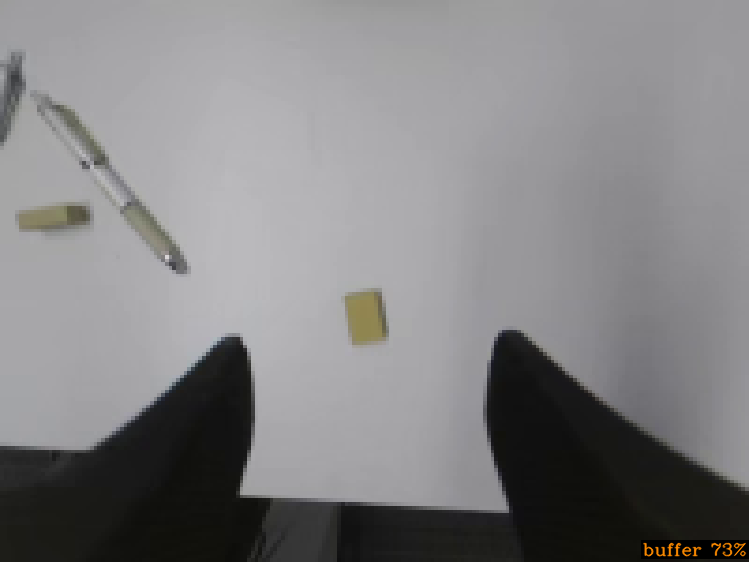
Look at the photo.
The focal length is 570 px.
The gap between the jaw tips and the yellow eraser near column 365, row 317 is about twenty-four centimetres.
